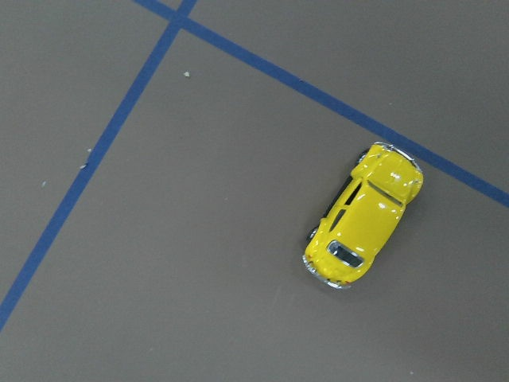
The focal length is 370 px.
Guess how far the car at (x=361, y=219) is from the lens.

Approximately 26 cm.

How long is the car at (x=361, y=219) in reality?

Approximately 11 cm.

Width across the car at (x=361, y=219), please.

Approximately 5 cm.

